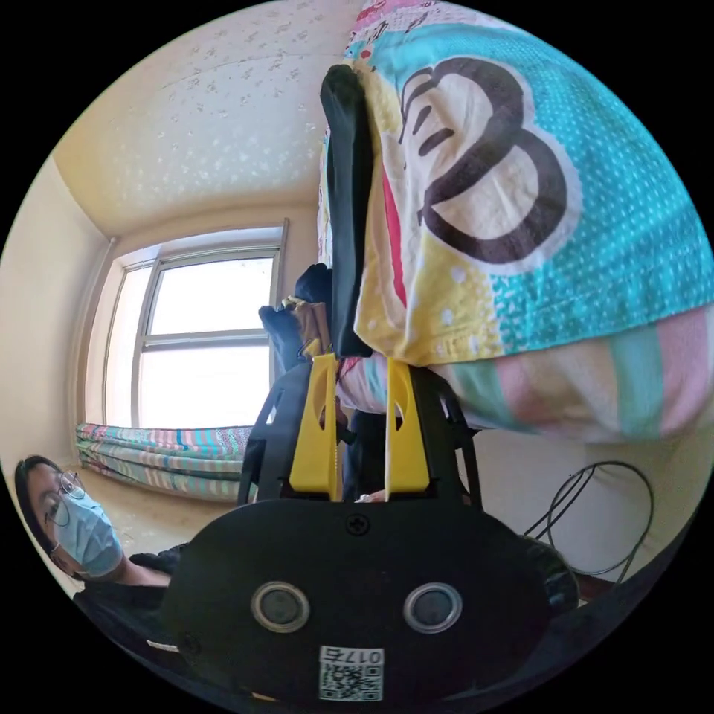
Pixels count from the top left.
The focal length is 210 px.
Prompt: What's the range from the camera to the surface at column 250, row 394?
Response: The depth is 1.6 m.

Prompt: Tell me which of the surface at column 370, row 243 and the surface at column 181, row 410 sits nearer to the lens.
Response: Pretty sure it's the surface at column 370, row 243.

Prompt: Now determine: the surface at column 463, row 297 or the surface at column 256, row 284, which is farther from the camera?
Response: The farther one is the surface at column 256, row 284.

Prompt: Given 0.081 m, is the surface at column 413, row 227 nearer the camera than that?
Response: no

Prompt: Roughly how far is the surface at column 256, row 284 from the surface at column 463, row 297 in the actual scene?
Response: Roughly 2.0 m in a straight line.

Prompt: Need depth of the surface at column 190, row 254 from the camera.
Response: Roughly 1.5 m from the viewpoint.

Prompt: Tell me how far it is between the surface at column 413, row 227 and the surface at column 370, row 243.
Response: Just about 0.1 m.

Prompt: Estimate, in the real 3D scene, the distance from the surface at column 190, row 254 to the surface at column 181, row 410.
Response: It comes to 1.5 m.

